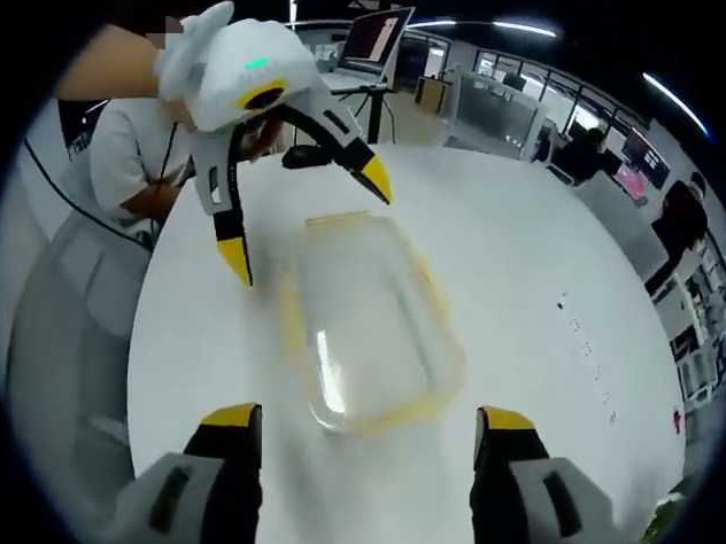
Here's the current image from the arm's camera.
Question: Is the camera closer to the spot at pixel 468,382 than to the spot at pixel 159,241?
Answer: Yes.

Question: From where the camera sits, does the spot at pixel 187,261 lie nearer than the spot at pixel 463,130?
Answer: Yes.

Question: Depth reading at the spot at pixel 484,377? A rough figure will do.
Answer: 21 cm.

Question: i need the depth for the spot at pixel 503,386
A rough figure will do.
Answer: 20 cm.

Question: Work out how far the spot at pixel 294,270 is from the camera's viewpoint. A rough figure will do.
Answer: 27 cm.

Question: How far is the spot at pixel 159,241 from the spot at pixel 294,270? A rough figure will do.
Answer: 27 cm.

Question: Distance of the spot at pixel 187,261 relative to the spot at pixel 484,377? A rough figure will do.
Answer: 40 cm.

